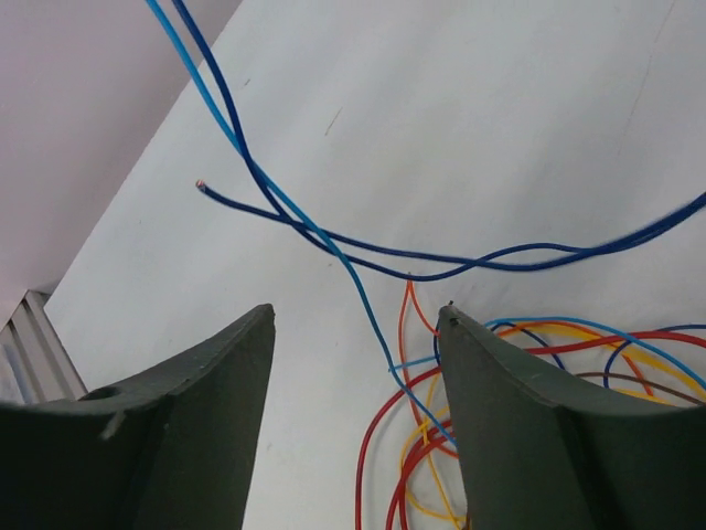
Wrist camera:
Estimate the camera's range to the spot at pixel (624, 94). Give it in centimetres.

23.7 centimetres

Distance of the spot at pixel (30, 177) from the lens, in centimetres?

45.8 centimetres

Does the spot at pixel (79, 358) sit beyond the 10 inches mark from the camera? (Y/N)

Y

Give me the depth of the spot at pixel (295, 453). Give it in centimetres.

26.3 centimetres

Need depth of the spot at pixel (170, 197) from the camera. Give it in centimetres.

43.0 centimetres

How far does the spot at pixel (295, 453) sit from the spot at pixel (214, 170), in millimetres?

270 millimetres

